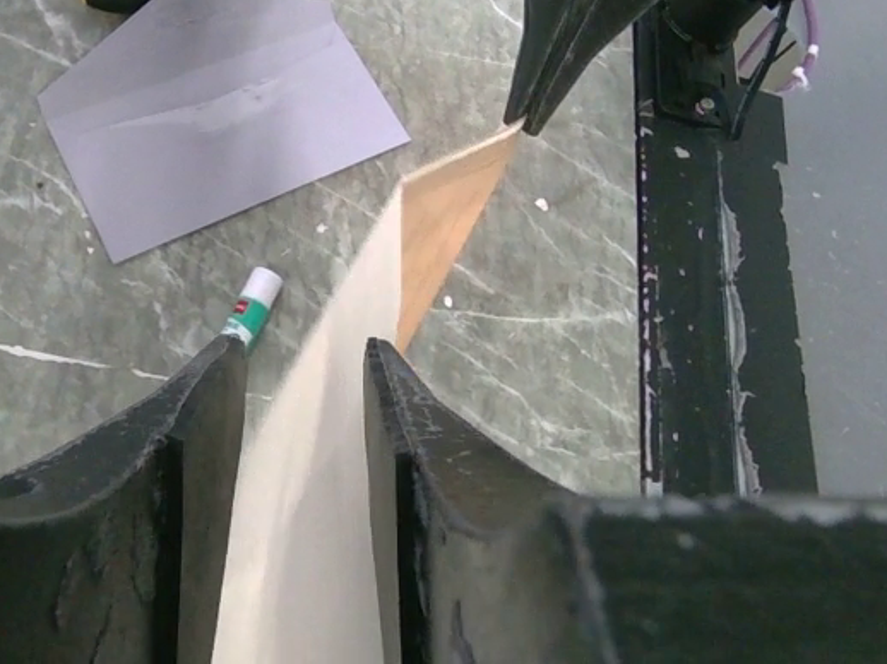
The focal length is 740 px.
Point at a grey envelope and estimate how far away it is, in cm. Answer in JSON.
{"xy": [221, 103], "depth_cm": 49.6}
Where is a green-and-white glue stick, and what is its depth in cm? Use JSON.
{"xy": [262, 286], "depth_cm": 44.5}
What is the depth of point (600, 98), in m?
0.571
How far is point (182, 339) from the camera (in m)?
0.443
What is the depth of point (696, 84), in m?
0.581
